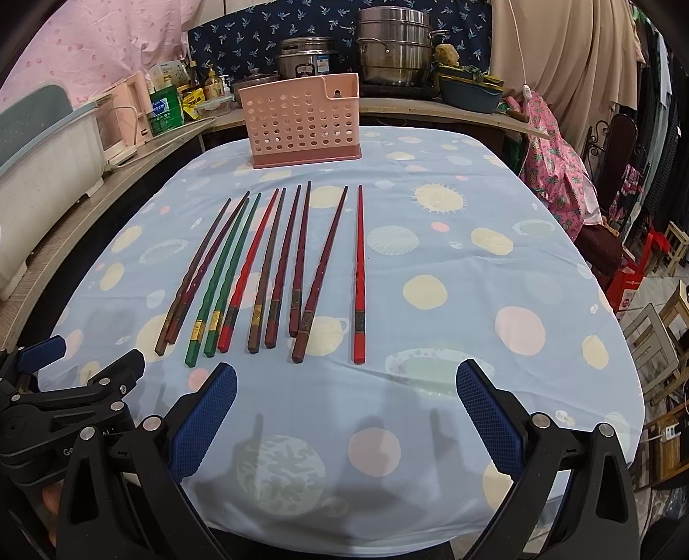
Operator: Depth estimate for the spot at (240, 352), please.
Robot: Looks like 18.2 cm.
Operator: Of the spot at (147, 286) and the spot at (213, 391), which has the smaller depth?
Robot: I'd say the spot at (213, 391).
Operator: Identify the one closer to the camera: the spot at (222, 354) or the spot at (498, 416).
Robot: The spot at (498, 416) sits closer.
